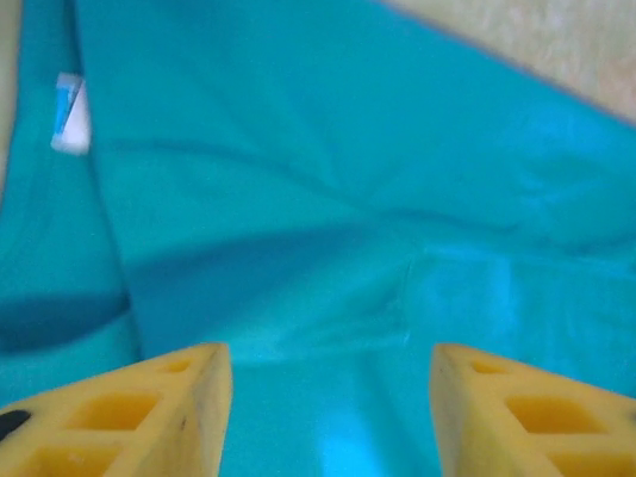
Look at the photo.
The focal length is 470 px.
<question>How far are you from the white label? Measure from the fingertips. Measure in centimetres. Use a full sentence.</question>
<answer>Distance from the claw tips to the white label is estimated at 13.3 centimetres.</answer>
